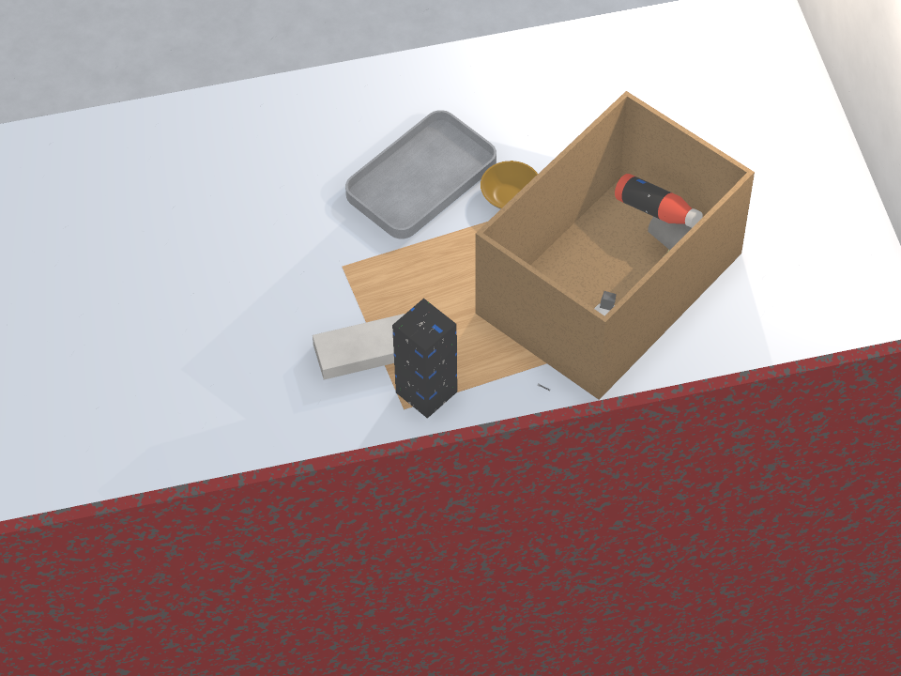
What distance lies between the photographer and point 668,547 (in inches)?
142.42

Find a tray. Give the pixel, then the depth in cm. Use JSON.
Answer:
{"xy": [420, 174], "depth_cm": 400.3}

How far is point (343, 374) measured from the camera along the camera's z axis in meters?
3.774

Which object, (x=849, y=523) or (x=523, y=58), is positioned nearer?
(x=849, y=523)

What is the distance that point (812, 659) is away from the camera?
409.0cm

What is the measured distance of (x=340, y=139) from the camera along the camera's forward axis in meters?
4.051

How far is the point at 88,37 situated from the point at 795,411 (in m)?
2.365

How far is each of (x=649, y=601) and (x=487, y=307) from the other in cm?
53.9

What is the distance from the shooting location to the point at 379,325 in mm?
3795

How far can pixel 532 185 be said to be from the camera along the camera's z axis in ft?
12.182

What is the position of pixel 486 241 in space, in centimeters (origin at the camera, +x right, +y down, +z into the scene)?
(5.6, -15.0, 365.4)

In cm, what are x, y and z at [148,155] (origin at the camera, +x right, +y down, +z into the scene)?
(-52.0, -31.4, 403.5)

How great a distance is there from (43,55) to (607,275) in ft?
5.892

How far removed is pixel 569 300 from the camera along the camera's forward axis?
11.805 ft

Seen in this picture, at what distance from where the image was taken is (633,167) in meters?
3.944

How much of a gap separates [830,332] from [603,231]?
1.367ft

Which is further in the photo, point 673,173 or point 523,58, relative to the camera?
point 523,58
